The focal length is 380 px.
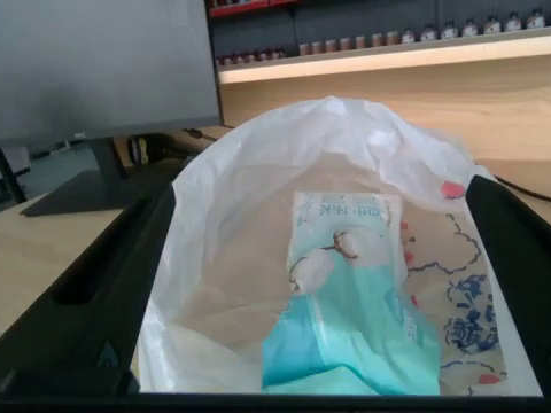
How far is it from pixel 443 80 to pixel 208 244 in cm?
43.2

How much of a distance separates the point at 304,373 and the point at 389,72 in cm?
48.3

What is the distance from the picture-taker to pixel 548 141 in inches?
19.80

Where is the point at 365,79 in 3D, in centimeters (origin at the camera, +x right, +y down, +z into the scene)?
(14.1, -19.7, 58.0)

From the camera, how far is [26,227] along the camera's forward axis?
0.63 meters

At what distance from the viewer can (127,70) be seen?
626mm

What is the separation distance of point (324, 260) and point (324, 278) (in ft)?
0.06

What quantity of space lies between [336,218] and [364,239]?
0.04m

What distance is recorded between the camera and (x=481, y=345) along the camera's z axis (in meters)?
0.26

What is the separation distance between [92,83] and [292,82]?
0.34m

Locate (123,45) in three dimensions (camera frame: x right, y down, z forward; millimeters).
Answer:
(-243, -259, 619)

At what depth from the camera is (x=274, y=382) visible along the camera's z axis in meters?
0.21

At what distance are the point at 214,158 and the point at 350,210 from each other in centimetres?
12.2

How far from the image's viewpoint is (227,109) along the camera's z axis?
0.73 meters

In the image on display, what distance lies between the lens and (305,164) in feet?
1.17

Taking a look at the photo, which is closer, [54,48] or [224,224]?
[224,224]

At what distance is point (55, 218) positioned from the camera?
64.5 centimetres

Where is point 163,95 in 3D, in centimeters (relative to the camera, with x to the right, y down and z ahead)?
(-17.8, -17.7, 61.5)

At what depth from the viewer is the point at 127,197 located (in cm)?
64.7

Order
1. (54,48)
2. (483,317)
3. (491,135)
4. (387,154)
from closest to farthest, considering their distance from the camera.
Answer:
(483,317)
(387,154)
(491,135)
(54,48)

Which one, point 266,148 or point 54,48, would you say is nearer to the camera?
point 266,148

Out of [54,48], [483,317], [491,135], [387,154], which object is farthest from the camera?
[54,48]

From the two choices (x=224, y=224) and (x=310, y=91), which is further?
(x=310, y=91)
